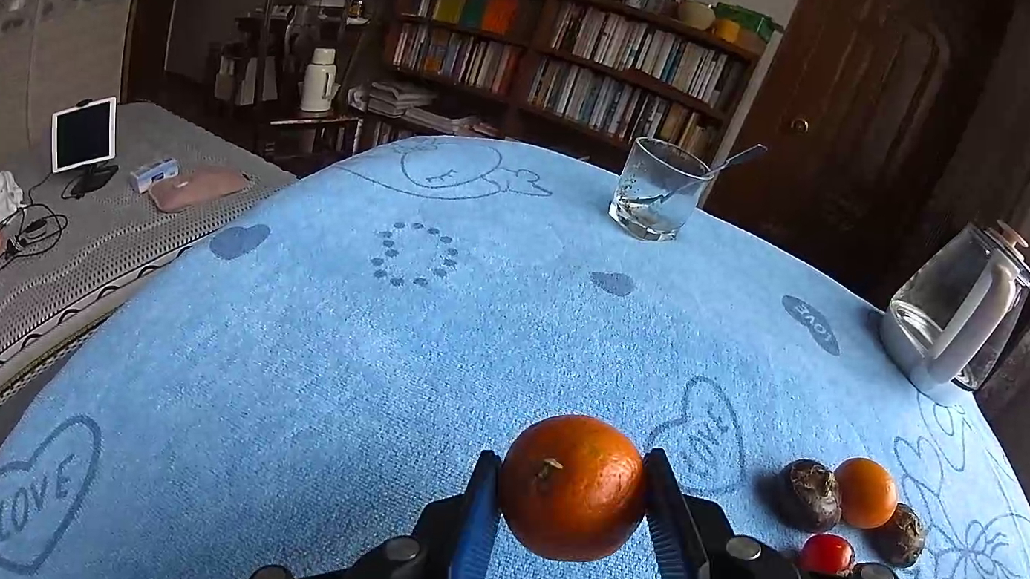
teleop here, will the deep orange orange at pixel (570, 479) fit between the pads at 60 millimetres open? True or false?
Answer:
True.
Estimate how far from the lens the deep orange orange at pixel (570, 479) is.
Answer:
102 millimetres.
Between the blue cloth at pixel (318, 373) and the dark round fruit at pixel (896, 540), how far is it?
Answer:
301 millimetres.
